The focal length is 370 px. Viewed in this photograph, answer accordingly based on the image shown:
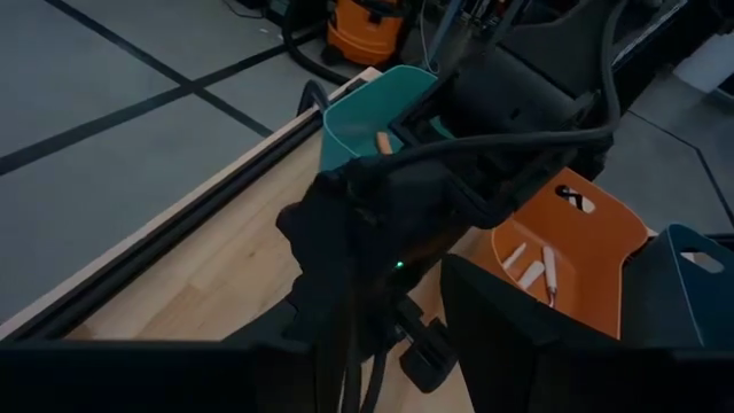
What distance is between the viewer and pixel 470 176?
0.191m

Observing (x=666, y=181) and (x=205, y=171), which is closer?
(x=205, y=171)

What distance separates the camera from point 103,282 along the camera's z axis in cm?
31.7

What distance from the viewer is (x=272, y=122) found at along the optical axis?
1902mm

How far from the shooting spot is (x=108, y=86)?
1.667m

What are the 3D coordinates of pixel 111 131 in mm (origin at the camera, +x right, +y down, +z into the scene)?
(-1053, -321, 1503)

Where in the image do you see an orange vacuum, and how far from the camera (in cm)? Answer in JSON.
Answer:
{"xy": [366, 26], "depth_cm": 238.5}

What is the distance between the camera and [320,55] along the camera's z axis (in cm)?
252.7

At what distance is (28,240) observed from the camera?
1.119m

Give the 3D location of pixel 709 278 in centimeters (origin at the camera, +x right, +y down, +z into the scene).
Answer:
(51.1, 10.3, 55.2)

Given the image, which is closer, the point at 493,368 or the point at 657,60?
the point at 493,368

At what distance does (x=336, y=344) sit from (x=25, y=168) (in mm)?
1686

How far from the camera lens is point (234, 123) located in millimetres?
1797

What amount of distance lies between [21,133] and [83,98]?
298mm

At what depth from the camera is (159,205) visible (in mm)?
1354

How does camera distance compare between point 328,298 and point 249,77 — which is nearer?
point 328,298

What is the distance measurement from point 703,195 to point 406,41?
2800 millimetres

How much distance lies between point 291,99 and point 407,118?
6.650 feet
